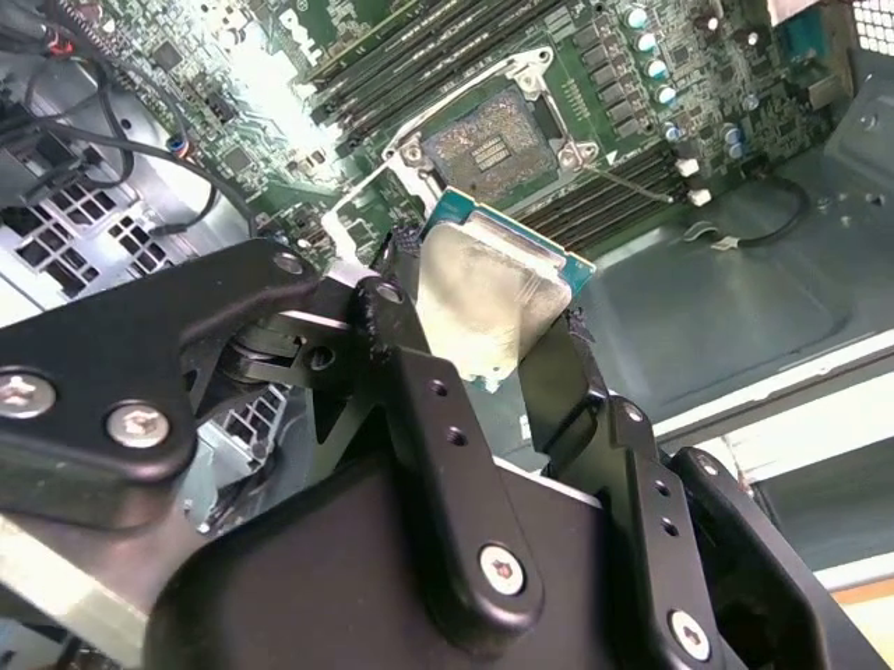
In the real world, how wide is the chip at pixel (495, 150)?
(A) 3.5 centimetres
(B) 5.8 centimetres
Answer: (B)
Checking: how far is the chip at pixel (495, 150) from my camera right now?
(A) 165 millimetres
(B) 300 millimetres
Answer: (B)
